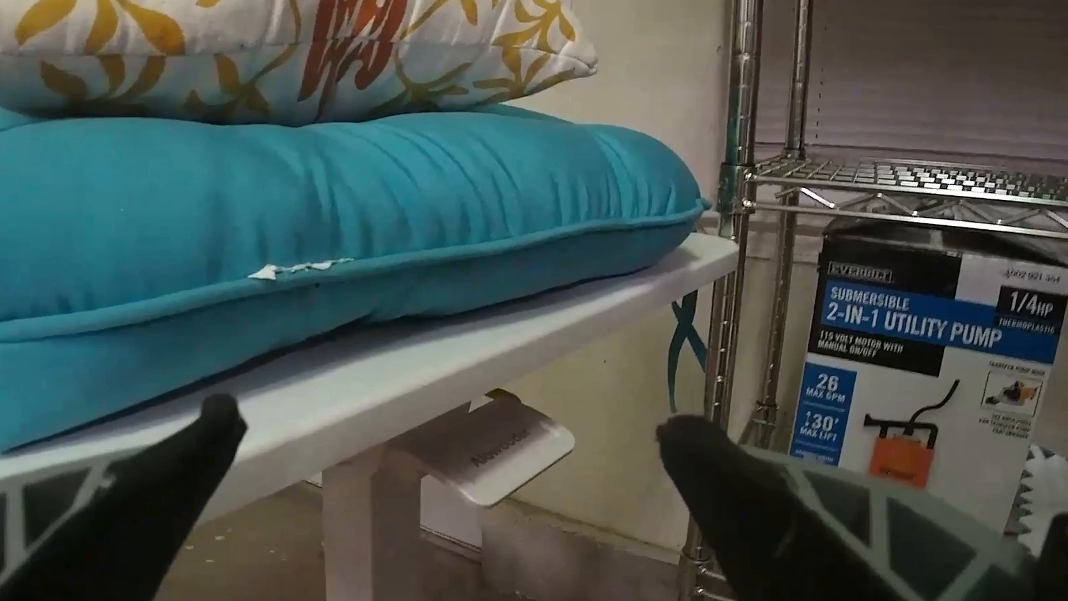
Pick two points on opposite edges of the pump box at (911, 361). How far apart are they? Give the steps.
True size ≈ 19.9 cm
Endpoints: (810, 339), (1045, 392)
Apparent size = √((1045 - 810)² + (392 - 339)²) = 241 px
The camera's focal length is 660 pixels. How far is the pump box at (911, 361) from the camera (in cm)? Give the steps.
Depth = focal length · true size / apparent size = 660 · 19.9 / 241 = 54.5 cm
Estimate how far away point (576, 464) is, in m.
1.280
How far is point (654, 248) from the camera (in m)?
0.381
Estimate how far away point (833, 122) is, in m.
1.013
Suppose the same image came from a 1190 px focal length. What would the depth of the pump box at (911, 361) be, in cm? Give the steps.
Depth = focal length · true size / apparent size = 1190 · 19.9 / 241 = 98.3 cm
